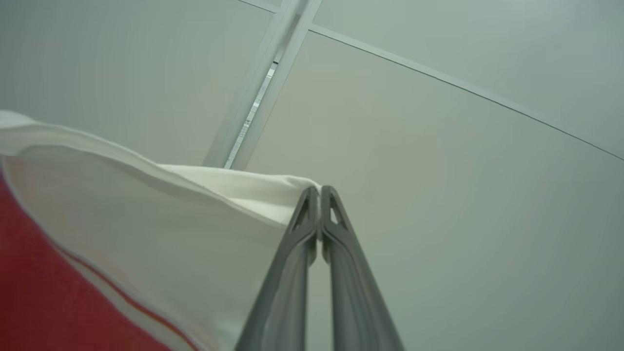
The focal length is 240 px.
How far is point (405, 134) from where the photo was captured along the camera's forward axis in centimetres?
43.2

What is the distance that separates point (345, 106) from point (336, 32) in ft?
0.482

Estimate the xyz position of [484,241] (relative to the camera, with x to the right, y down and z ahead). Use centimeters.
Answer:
(30.2, 11.5, 41.1)

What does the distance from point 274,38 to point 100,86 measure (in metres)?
0.338

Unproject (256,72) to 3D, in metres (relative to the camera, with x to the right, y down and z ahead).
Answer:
(-0.101, -0.188, 0.439)

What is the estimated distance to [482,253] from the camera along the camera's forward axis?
409mm

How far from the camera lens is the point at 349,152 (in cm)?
42.7

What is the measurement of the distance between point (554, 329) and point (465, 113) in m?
0.409

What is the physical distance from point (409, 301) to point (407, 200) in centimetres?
17.0

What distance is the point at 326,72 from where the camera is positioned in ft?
1.455

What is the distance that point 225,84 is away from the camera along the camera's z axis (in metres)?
0.438

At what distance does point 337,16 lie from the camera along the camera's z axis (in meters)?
0.455

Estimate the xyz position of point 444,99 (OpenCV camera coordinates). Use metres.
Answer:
(0.246, -0.141, 0.440)

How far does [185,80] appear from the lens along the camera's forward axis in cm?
43.8

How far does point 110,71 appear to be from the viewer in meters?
0.436

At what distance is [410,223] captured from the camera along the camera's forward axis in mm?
412

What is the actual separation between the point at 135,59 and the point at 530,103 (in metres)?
0.745

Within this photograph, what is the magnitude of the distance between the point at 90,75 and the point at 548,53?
0.882m
